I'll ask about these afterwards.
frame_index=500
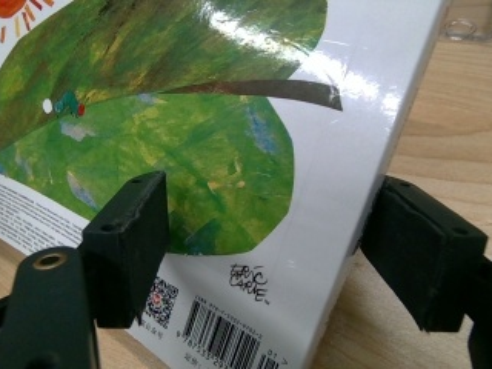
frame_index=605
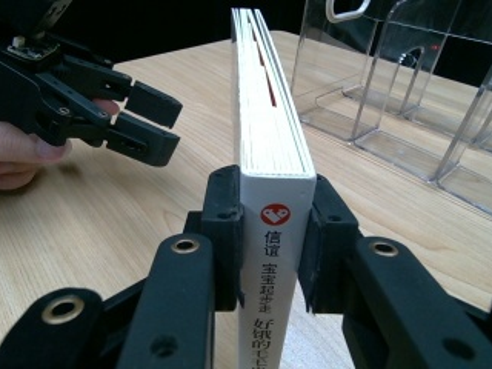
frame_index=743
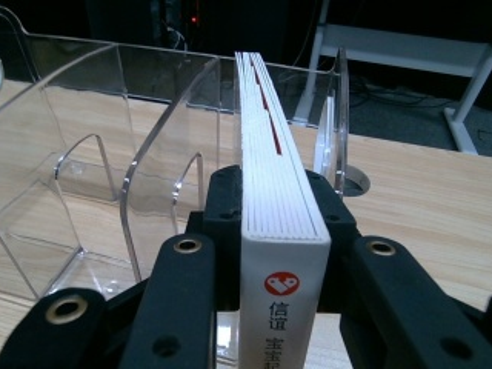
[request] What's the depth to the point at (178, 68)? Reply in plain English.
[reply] The point at (178, 68) sits 23.9 cm from the camera.
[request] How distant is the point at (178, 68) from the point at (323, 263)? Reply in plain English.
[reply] The Euclidean distance from the point at (323, 263) to the point at (178, 68) measures 20.7 cm.
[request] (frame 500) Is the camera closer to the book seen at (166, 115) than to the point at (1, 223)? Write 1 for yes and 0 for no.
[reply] 1
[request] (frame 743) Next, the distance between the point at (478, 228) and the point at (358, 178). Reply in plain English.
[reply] The segment joining the point at (478, 228) and the point at (358, 178) has a length of 10.8 cm.
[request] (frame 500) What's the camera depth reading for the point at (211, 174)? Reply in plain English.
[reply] From the lens, the point at (211, 174) is about 9.2 cm away.
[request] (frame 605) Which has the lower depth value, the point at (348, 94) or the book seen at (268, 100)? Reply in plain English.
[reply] Measured from the camera, the closer of the point at (348, 94) and the book seen at (268, 100) is the book seen at (268, 100).
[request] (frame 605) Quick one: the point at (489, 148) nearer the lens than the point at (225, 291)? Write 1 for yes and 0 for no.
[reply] 0
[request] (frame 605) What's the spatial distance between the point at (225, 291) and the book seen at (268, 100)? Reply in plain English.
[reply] In the real scene, the point at (225, 291) and the book seen at (268, 100) are separated by 5.6 cm, point to point.
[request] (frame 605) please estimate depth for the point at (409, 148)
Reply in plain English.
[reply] Seen from the camera, the point at (409, 148) lies at a depth of 32.4 cm.
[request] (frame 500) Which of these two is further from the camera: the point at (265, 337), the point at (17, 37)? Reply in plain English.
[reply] As for the point at (265, 337) and the point at (17, 37), the farther away is the point at (17, 37).
